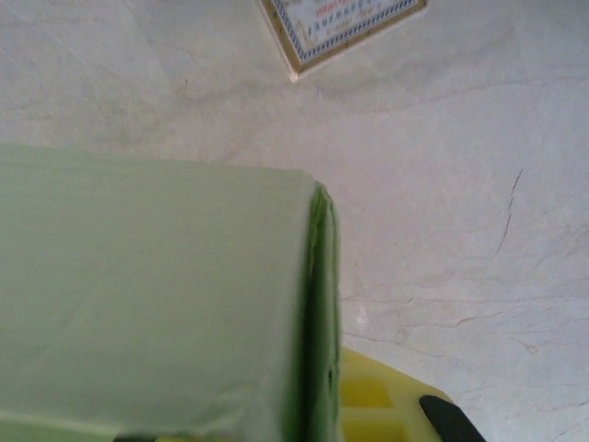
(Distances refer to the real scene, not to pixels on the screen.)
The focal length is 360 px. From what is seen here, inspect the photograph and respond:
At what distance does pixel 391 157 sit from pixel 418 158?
1.4 cm

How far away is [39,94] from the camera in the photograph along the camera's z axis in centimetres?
15.3

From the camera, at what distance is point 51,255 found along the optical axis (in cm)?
15.3

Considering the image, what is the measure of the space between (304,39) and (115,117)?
0.088 metres

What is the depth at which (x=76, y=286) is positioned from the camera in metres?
0.150

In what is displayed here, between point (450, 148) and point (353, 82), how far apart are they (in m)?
0.059

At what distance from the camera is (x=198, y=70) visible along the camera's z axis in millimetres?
157

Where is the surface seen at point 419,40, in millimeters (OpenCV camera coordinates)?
(58, -82, 162)

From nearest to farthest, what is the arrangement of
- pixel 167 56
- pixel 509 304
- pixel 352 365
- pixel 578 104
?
1. pixel 352 365
2. pixel 167 56
3. pixel 578 104
4. pixel 509 304

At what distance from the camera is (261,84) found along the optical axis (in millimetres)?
161

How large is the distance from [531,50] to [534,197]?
0.073 m

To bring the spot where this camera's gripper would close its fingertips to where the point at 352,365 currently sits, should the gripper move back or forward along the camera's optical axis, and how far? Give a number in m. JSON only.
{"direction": "back", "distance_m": 0.018}

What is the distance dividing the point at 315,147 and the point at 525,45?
109mm

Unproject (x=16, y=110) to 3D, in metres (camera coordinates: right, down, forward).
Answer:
(-0.118, -0.048, 0.154)

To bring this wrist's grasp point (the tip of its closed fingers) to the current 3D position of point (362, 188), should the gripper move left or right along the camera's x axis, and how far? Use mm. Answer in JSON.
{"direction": "right", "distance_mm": 34}

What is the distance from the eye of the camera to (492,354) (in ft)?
0.711

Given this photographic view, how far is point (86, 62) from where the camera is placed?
152mm

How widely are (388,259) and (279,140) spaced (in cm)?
8.5

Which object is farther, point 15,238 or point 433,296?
point 433,296

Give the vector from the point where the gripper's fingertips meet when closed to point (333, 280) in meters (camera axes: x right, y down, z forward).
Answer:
(0.021, -0.005, 0.093)

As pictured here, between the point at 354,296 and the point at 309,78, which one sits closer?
the point at 309,78

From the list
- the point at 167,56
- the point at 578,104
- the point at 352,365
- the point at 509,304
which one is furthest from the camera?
the point at 509,304

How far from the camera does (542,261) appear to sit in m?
0.201

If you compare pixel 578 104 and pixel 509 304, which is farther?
pixel 509 304

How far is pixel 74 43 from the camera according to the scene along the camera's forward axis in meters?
0.149

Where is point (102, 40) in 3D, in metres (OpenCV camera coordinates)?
(-0.079, -0.076, 0.150)

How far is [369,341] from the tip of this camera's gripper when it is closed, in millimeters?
125
